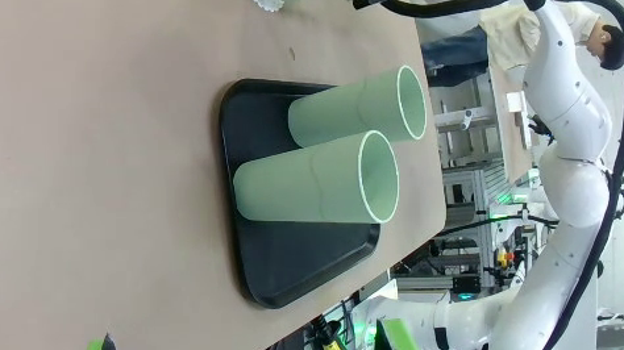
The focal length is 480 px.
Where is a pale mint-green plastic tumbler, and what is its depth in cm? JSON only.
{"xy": [341, 179], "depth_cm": 40.9}
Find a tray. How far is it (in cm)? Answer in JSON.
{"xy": [283, 258], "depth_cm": 56.5}
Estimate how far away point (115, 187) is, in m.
0.399
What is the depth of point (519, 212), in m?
2.171
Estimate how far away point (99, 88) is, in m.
0.397
